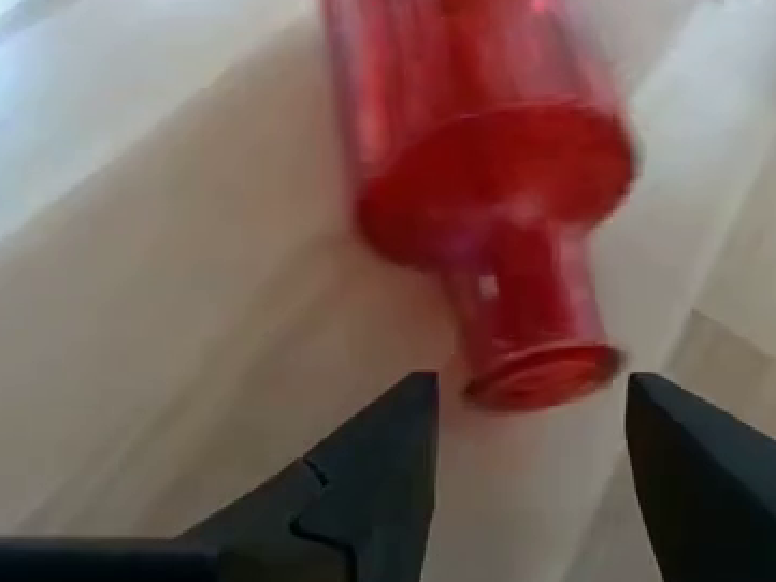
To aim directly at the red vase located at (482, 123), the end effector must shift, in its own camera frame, up.
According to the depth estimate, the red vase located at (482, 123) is 114 mm from the camera.
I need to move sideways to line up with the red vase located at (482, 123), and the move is 10 mm left.
